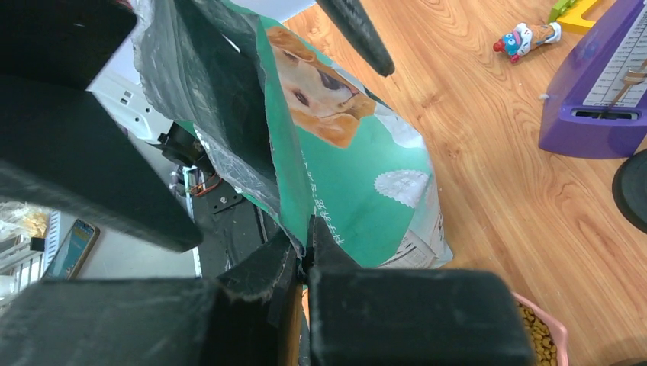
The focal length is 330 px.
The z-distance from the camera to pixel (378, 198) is 20.0cm.
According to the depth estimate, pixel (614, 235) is 35.7cm from the camera.
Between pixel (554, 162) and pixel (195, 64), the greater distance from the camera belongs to pixel (554, 162).
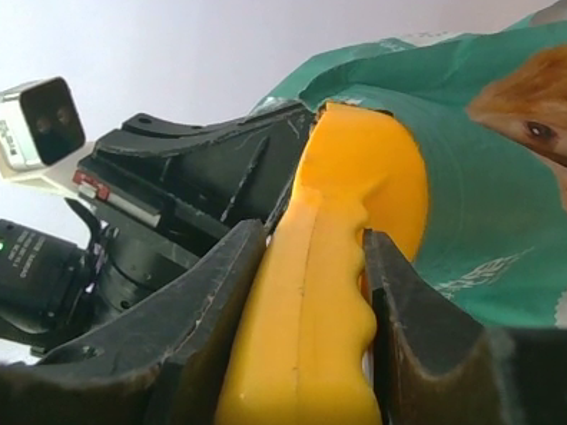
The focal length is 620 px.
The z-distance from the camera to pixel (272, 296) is 10.3cm.
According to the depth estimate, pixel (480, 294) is 27.1cm from the camera.
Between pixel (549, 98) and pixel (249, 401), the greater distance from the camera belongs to pixel (549, 98).
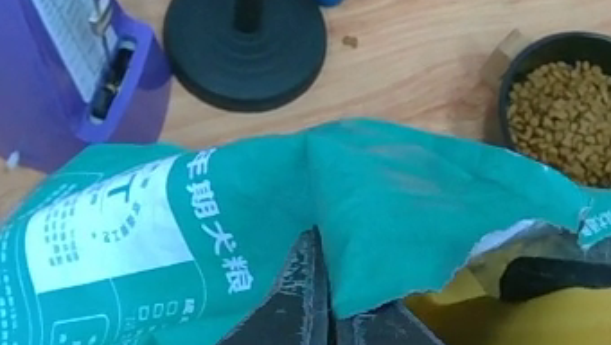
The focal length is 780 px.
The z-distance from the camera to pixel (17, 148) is 46.4cm.
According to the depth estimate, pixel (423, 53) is 54.5cm from the camera.
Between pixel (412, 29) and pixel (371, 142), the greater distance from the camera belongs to pixel (412, 29).
